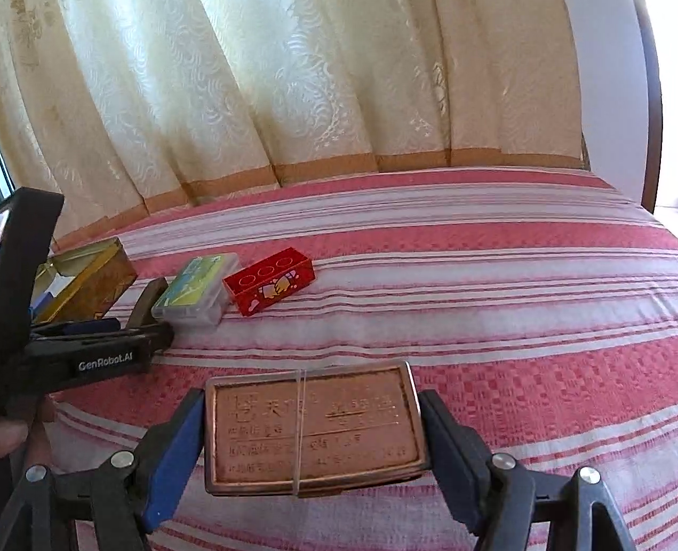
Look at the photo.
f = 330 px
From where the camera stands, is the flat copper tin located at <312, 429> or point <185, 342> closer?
the flat copper tin located at <312, 429>
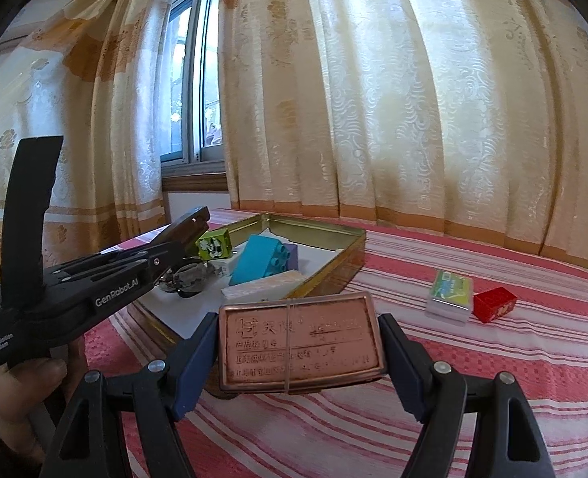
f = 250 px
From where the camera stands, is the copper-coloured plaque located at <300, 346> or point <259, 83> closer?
the copper-coloured plaque located at <300, 346>
